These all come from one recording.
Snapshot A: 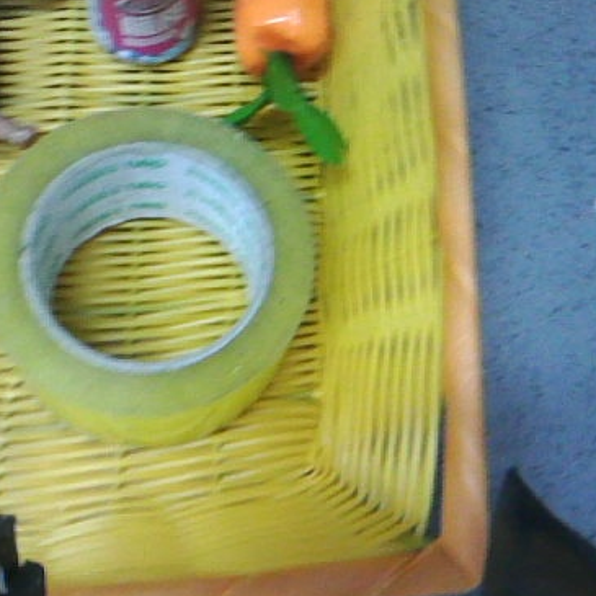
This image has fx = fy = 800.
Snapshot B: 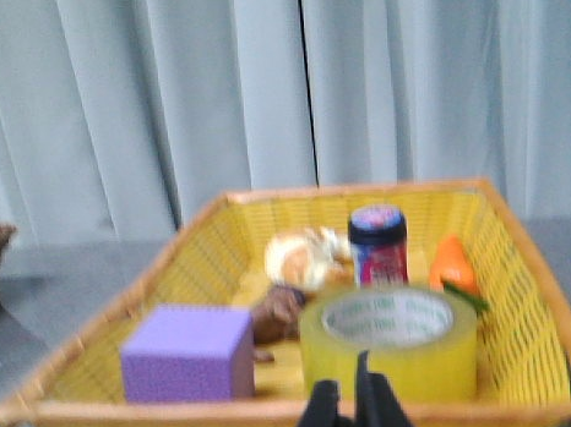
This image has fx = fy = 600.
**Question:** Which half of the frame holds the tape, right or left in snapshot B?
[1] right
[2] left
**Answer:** 1

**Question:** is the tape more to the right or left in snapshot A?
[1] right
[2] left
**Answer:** 2

